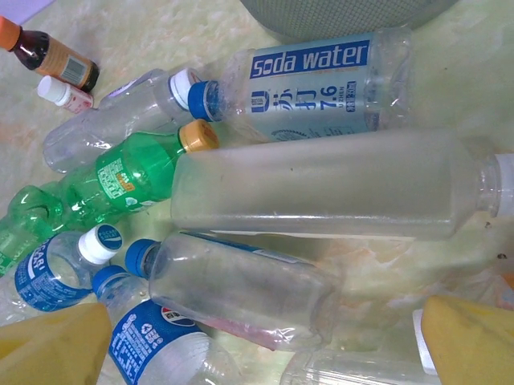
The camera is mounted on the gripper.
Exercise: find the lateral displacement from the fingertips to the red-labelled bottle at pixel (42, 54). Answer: Best guess: 23.4 cm to the left.
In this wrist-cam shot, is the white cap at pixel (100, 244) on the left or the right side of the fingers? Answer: Left, that's it.
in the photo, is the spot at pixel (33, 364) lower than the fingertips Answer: Yes.
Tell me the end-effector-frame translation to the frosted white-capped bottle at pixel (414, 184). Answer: Roughly 7.2 cm to the right, 1.4 cm up and 6.7 cm forward.
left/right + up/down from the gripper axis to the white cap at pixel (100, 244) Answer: Aligning the claw with the white cap at pixel (100, 244) in the gripper's own frame takes 13.4 cm to the left and 7.6 cm down.
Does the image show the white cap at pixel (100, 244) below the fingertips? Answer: No.
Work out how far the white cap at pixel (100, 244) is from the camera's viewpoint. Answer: Maybe 26.0 cm.
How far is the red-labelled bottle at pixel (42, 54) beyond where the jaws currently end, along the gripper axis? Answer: Roughly 29.4 cm.
